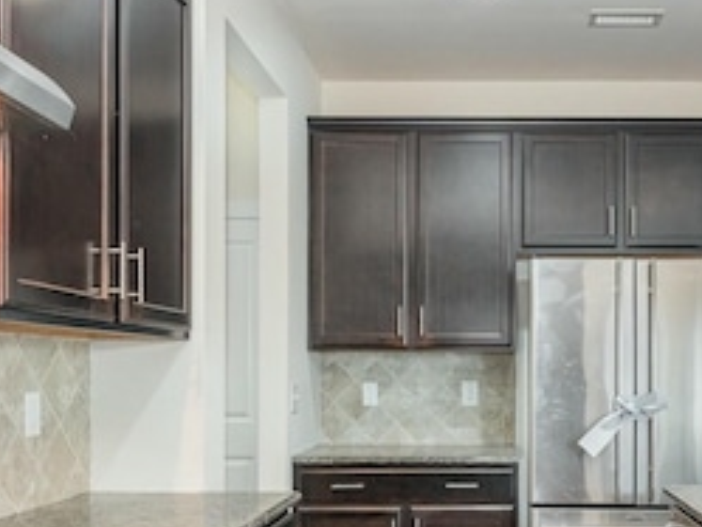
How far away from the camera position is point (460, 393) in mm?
4543

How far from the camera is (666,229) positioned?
417 cm

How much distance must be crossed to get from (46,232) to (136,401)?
3.41 feet

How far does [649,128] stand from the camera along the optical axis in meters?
4.23

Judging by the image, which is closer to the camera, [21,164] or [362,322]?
[21,164]

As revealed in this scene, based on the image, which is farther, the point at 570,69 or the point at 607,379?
the point at 570,69

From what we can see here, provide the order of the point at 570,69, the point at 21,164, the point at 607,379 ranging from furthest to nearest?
the point at 570,69 > the point at 607,379 > the point at 21,164

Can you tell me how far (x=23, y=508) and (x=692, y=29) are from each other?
317 cm

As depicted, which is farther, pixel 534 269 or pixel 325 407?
pixel 325 407

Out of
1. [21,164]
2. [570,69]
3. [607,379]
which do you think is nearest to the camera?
[21,164]

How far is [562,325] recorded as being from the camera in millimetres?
3845

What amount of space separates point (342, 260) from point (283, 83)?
2.88 feet

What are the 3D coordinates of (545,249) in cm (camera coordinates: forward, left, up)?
(425, -93, 7)

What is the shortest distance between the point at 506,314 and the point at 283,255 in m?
1.08

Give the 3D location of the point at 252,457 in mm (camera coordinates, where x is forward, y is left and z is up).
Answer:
(3828, 401, -819)

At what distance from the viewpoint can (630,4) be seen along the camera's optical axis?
3.65 m

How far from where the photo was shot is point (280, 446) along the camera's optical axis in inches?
153

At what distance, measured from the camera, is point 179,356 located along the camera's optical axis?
113 inches

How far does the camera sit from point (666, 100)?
459 centimetres

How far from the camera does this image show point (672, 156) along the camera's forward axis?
4205 millimetres

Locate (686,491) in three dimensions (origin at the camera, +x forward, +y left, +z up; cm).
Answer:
(260, -103, -70)

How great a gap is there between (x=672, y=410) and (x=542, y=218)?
1117 millimetres

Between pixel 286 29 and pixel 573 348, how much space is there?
181cm
